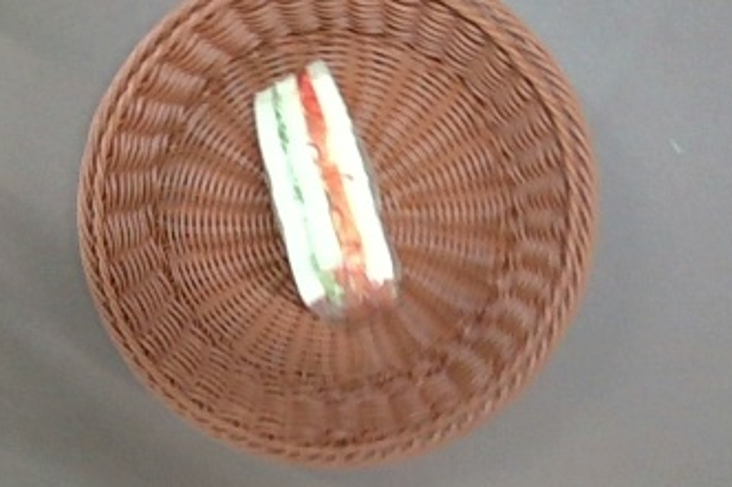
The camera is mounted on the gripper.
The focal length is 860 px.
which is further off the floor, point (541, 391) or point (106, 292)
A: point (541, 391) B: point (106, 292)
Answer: B
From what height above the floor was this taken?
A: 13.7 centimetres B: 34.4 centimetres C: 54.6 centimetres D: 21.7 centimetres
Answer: C
